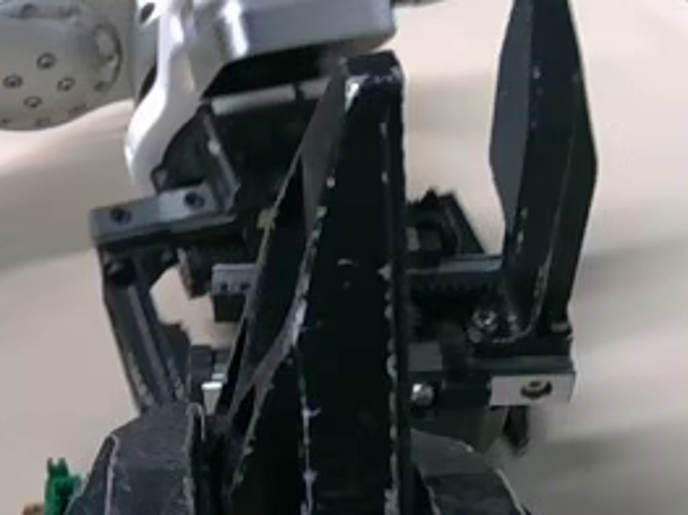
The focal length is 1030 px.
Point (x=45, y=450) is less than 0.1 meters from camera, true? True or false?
false

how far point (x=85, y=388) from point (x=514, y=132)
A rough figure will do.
0.15 meters

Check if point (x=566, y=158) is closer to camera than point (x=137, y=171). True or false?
true

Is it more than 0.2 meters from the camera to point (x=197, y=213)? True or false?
true

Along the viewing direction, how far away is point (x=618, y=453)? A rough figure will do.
0.26 meters

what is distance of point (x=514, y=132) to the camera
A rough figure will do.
0.18 meters

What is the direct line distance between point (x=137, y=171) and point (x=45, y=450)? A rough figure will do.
0.08 meters

